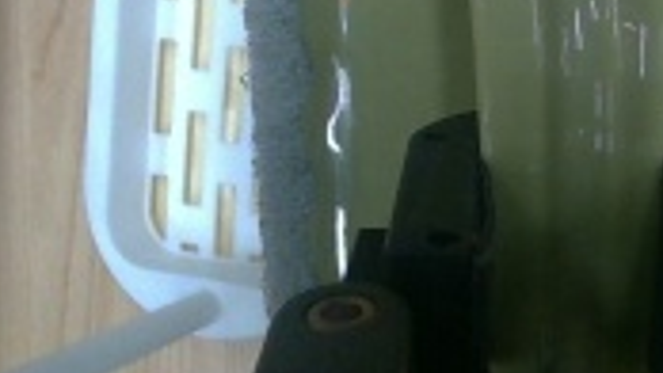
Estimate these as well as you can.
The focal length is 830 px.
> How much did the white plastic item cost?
Can't tell from the photo
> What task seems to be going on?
Handling something beside a slotted plastic item
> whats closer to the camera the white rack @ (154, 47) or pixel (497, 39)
pixel (497, 39)
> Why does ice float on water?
Ice floats because it is less dense than liquid water.
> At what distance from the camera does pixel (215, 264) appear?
about 198 millimetres
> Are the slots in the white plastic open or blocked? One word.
Open
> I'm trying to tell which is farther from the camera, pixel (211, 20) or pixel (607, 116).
pixel (211, 20)
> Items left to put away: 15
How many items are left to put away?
15 items
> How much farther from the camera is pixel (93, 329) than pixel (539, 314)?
about 144 millimetres
